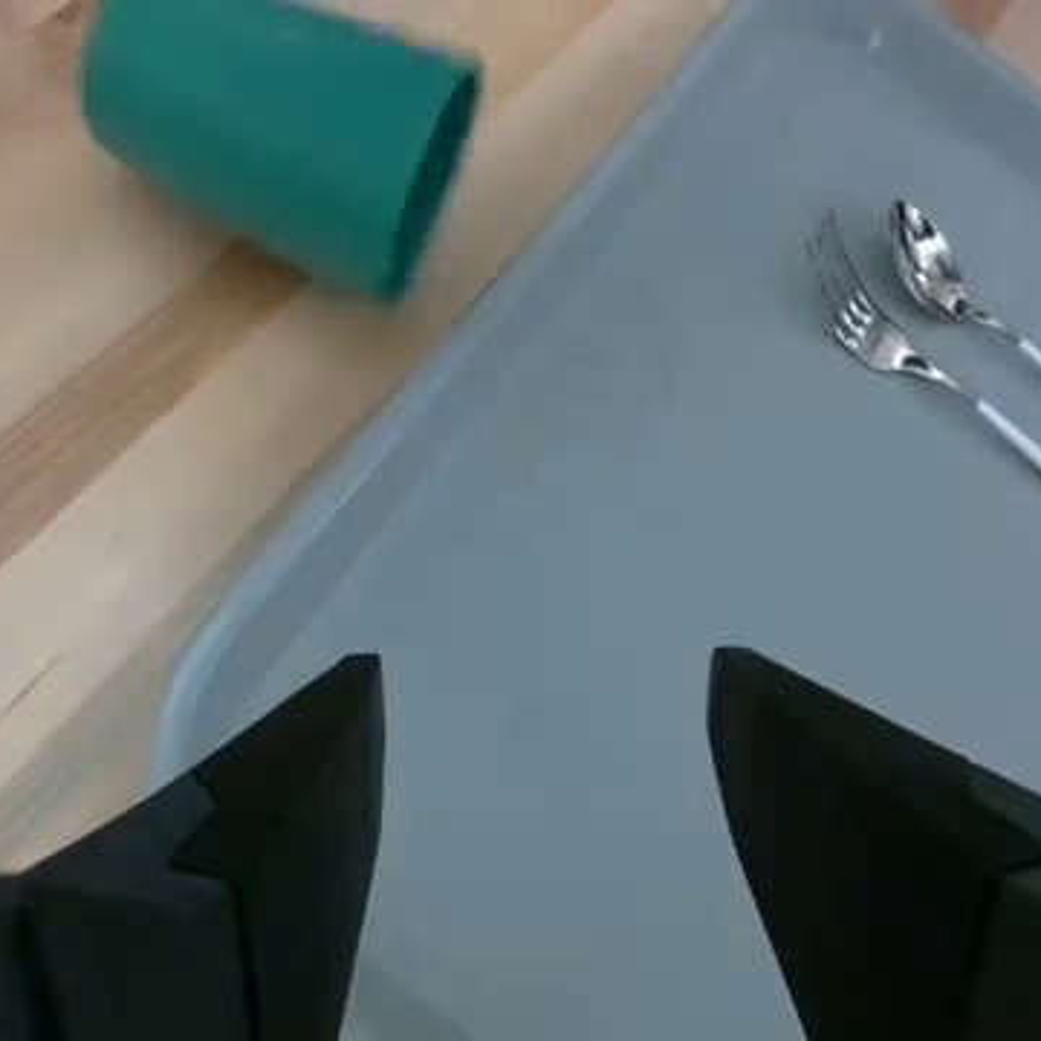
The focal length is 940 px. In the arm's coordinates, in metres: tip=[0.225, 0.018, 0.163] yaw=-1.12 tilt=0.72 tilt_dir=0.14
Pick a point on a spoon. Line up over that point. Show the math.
Spoon: pixel (923, 255)
Spot straight below the gripper: (340, 789)
Gap right in the image ~ 0.221 m
Gap up in the image ~ 0.204 m
Image right, in the arm's axes = (cos(yaw), sin(yaw)) = (cos(-1.12), sin(-1.12)) = (0.436, -0.900)
Image up, in the arm's axes = (-sin(yaw), cos(yaw)) = (0.900, 0.436)
Move = gap right * image right + gap up * image up = 0.221 * (0.436, -0.900) + 0.204 * (0.900, 0.436) = (0.280, -0.110) m
New position = tip + move = (0.225, 0.018) + (0.280, -0.110) = (0.505, -0.092) m
Length of the move = sqrt(0.280**2 + (-0.110)**2) = 0.301 m
Lined up before moving (within 0.02 m)? 0.301 >= 0.02, so no
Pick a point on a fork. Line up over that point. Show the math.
Fork: pixel (866, 331)
Spot straight below the gripper: (340, 789)
Gap right in the image ~ 0.196 m
Gap up in the image ~ 0.173 m
Image right, in the arm's axes = (cos(yaw), sin(yaw)) = (cos(-1.12), sin(-1.12)) = (0.436, -0.900)
Image up, in the arm's axes = (-sin(yaw), cos(yaw)) = (0.900, 0.436)
Move = gap right * image right + gap up * image up = 0.196 * (0.436, -0.900) + 0.173 * (0.900, 0.436) = (0.241, -0.101) m
New position = tip + move = (0.225, 0.018) + (0.241, -0.101) = (0.466, -0.083) m
Length of the move = sqrt(0.241**2 + (-0.101)**2) = 0.261 m
Lined up before moving (within 0.02 m)? 0.261 >= 0.02, so no
